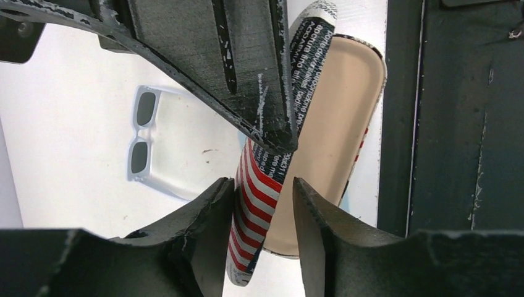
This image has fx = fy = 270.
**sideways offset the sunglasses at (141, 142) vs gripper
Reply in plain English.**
To line the gripper up with the sunglasses at (141, 142), it needs to move 7.3 inches to the left.

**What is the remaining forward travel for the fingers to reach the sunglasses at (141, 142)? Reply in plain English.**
The forward distance from the fingertips along the tool axis to the sunglasses at (141, 142) is 7.3 inches.

